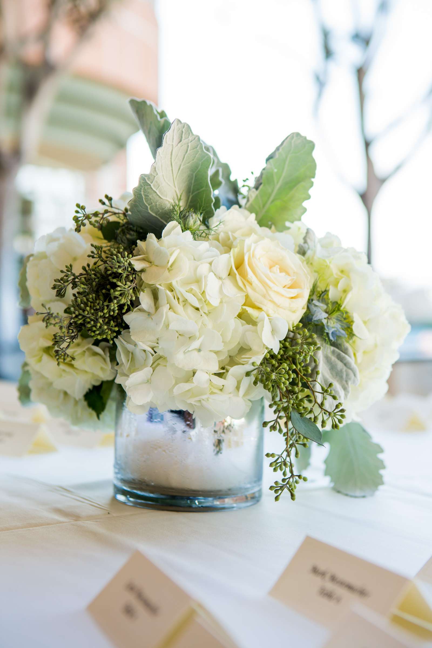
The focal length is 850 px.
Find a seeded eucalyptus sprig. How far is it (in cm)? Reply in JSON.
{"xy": [295, 402], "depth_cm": 69.2}
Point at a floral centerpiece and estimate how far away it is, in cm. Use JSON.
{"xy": [213, 313], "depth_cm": 68.0}
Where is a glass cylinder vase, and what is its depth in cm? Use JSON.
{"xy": [188, 460], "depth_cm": 72.6}
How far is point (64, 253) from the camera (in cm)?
73.1
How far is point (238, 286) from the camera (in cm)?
69.4
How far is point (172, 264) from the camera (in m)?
0.675
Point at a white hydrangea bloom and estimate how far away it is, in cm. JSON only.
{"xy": [206, 317], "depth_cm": 67.6}
